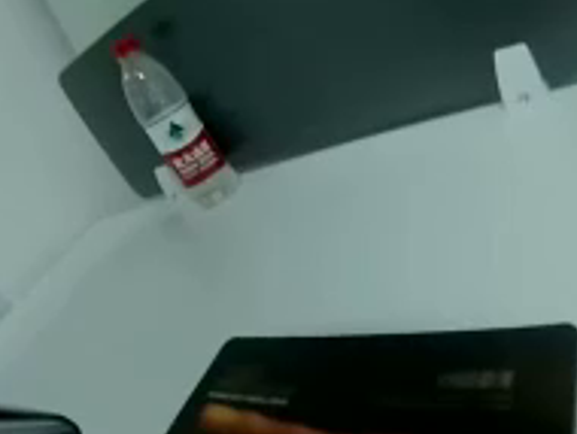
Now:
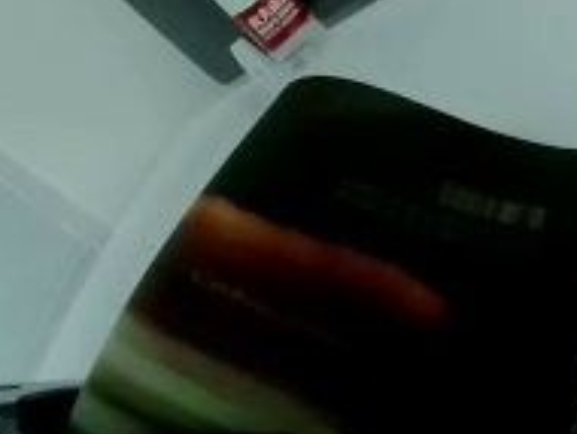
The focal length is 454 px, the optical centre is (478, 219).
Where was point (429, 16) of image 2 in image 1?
[314, 193]
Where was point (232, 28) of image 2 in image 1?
[158, 158]
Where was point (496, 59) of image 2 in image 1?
[344, 247]
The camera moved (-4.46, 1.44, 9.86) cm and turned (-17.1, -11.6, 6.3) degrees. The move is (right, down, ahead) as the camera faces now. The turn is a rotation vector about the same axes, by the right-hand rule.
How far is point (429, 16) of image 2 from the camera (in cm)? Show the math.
Match in image 1: (314, 193)
Lens distortion: too large to triangulate
Depth ≈ 33.8 cm
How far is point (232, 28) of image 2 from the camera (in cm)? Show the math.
Match in image 1: (158, 158)
Lens distortion: too large to triangulate
Depth ≈ 50.6 cm
